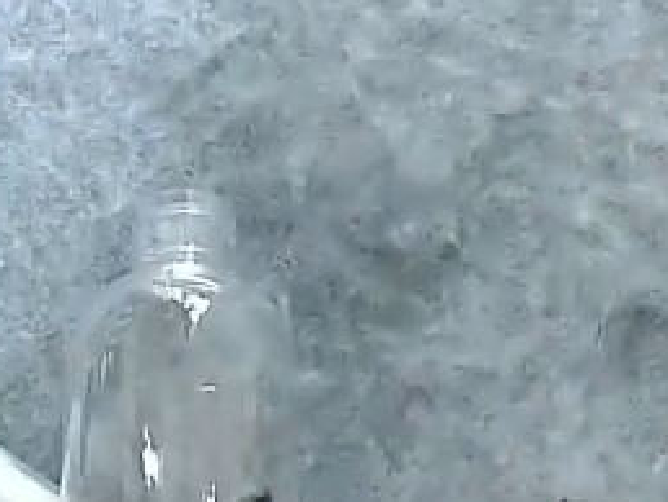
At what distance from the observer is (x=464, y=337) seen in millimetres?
240

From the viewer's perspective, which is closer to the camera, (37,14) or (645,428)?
(645,428)

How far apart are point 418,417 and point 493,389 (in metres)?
0.017

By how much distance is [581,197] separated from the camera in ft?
0.837

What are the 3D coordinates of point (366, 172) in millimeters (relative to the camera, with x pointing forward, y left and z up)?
(256, -7, 17)

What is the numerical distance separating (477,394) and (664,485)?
4.1 centimetres

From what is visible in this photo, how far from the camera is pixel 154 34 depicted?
0.879 ft

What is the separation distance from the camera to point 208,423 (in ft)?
0.753

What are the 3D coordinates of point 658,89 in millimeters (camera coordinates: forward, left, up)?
(268, -74, 37)

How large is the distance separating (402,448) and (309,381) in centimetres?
2.3

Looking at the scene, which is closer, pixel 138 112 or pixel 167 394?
pixel 167 394

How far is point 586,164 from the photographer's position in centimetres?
25.9

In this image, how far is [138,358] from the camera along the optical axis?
235 mm

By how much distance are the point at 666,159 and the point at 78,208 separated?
0.422 ft

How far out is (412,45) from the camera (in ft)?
0.887

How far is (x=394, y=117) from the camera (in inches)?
10.30

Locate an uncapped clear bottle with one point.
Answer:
[177,485]
